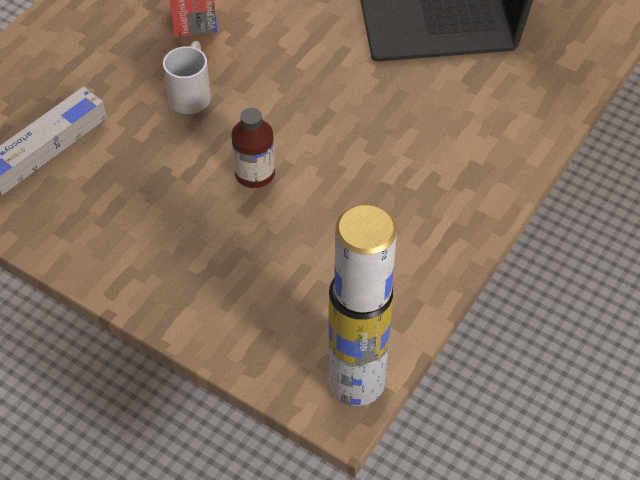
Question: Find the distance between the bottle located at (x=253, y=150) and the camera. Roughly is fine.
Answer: 1.7 m.

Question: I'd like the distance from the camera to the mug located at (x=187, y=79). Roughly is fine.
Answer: 1.8 m.

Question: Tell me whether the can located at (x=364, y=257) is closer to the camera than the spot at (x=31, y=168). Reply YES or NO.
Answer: YES.

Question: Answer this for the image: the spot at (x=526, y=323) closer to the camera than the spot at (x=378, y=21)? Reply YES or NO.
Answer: NO.

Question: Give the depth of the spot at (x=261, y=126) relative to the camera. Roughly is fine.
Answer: 1.7 m.

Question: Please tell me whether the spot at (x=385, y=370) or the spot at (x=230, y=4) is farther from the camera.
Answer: The spot at (x=230, y=4).

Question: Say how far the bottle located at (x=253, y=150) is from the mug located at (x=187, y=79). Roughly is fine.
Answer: 0.2 m.

